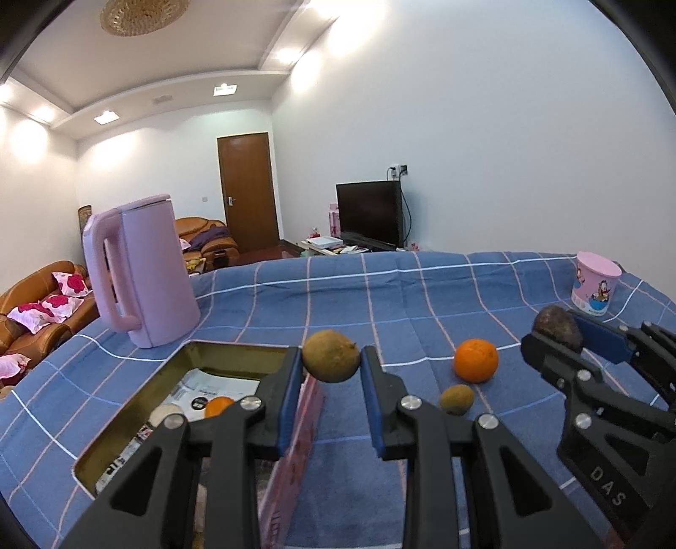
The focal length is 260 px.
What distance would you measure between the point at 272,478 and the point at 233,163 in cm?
445.6

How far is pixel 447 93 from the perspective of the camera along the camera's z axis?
1.03 meters

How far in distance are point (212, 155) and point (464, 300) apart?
4344 mm

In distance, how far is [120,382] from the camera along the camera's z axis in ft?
0.77

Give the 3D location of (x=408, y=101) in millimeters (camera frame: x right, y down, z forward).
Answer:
(506, -1216, 1303)

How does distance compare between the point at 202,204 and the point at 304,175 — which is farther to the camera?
the point at 202,204

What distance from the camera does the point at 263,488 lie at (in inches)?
5.29

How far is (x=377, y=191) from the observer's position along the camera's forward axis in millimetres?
1656

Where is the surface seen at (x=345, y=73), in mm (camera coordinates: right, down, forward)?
(136, -1930, 1719)

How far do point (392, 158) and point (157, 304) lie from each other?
69.43 inches

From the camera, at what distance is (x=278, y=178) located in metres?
4.03

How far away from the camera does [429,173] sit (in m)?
1.39

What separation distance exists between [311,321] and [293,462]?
0.24 m

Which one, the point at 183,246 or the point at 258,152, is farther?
the point at 258,152

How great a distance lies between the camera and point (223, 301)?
41.9 centimetres

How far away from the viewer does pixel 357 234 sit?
2.04 metres

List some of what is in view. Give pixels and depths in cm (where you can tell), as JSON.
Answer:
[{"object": "brownish-green round fruit", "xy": [331, 356], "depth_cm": 11.0}, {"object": "orange fruit", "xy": [219, 405]}, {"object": "small brownish fruit", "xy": [456, 399], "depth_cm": 18.0}, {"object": "blue checked cloth", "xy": [380, 295], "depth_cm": 38.0}]

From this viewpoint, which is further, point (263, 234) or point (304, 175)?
point (263, 234)
